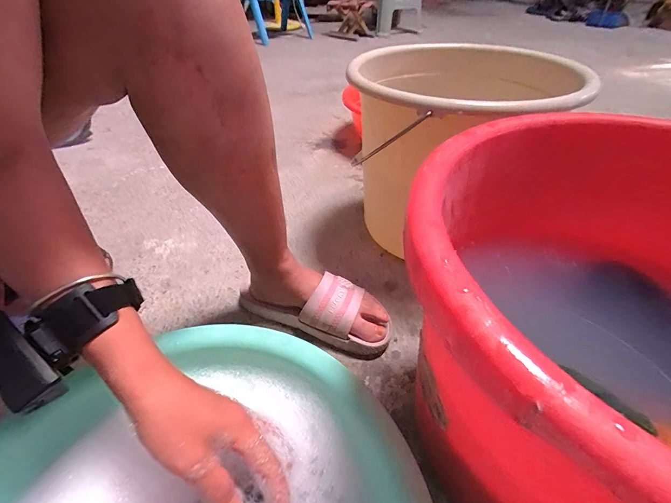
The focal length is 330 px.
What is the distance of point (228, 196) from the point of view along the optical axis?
31.6 cm

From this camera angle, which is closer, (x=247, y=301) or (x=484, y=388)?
(x=484, y=388)

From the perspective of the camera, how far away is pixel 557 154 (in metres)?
0.314

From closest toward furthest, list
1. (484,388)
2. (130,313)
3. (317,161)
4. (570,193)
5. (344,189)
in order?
(484,388) → (130,313) → (570,193) → (344,189) → (317,161)

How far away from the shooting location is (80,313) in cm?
23.2

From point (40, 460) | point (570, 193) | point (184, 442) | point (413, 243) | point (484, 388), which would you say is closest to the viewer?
point (484, 388)

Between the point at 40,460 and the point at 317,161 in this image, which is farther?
the point at 317,161

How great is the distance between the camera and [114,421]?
307 mm

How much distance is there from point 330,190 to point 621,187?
53.7 cm

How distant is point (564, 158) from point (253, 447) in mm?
376

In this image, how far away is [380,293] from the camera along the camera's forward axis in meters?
0.545

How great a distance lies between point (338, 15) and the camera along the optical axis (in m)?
2.009

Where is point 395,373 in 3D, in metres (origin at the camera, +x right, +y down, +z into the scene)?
(0.081, 0.165, 0.445)

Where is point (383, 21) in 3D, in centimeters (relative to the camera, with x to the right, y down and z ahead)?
(30.2, -145.0, 207.9)

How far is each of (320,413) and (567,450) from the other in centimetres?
23.5

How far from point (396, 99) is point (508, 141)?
147 millimetres

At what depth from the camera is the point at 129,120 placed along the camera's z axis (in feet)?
3.201

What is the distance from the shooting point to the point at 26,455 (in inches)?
10.82

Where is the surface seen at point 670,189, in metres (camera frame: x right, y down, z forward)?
(0.314, -0.058, 0.309)

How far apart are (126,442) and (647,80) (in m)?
2.261

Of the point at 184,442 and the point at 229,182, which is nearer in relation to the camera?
the point at 184,442

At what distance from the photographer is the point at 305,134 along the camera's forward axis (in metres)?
1.003

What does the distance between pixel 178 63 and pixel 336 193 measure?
0.546m
